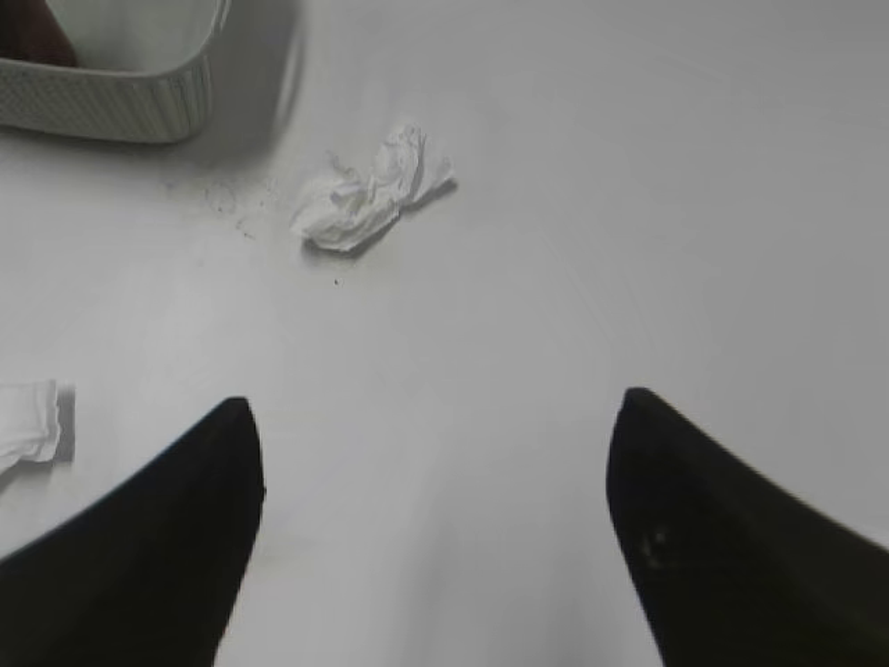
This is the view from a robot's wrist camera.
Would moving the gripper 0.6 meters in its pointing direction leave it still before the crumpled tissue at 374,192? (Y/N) N
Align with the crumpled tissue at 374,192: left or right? Left, that's it.
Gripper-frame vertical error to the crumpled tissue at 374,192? Move 0.027 meters down.
